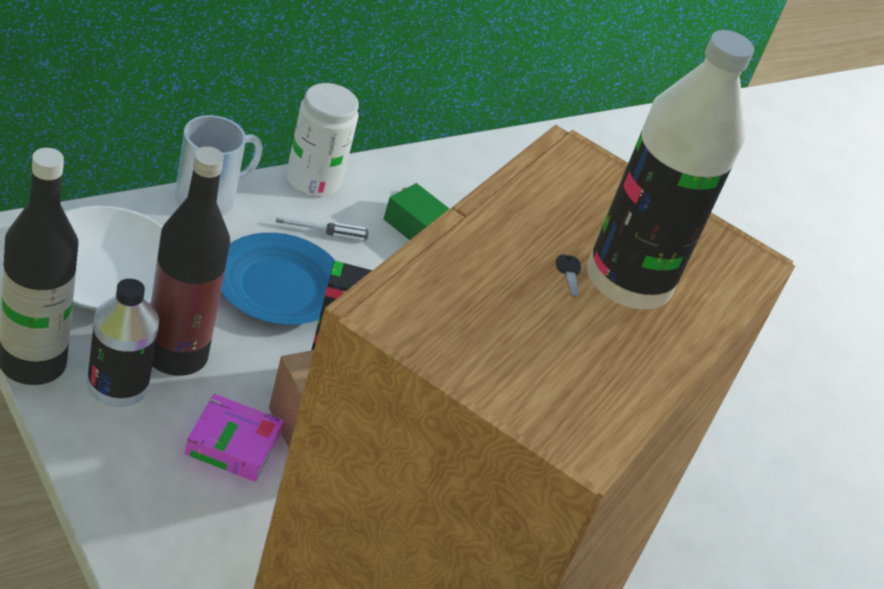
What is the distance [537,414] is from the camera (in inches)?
40.80

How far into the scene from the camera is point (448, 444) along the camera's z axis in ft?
3.457

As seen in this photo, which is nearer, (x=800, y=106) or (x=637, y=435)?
(x=637, y=435)

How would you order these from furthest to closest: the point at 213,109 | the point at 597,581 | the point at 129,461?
the point at 213,109 → the point at 129,461 → the point at 597,581

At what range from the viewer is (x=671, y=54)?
2.934 m

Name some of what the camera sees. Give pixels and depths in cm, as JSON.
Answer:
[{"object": "screwdriver", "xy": [331, 229], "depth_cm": 199.1}, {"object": "jar", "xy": [322, 139], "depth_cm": 198.0}]

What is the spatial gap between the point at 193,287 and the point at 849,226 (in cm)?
108.9

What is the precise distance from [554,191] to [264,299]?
2.420 feet

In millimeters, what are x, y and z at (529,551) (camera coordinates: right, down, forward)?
(61, 180, 1061)

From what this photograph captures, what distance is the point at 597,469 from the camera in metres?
1.012

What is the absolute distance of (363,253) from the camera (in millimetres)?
1993

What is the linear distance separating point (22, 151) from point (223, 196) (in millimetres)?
503

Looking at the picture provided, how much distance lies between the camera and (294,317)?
185.9 centimetres

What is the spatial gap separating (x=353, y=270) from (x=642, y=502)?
0.576 m

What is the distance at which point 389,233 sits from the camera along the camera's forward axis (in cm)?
203.4

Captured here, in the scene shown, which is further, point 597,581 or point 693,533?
point 693,533

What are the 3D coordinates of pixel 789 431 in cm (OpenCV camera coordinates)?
(44.4, 17.5, 194.0)

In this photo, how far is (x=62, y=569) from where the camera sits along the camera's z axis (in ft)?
7.937
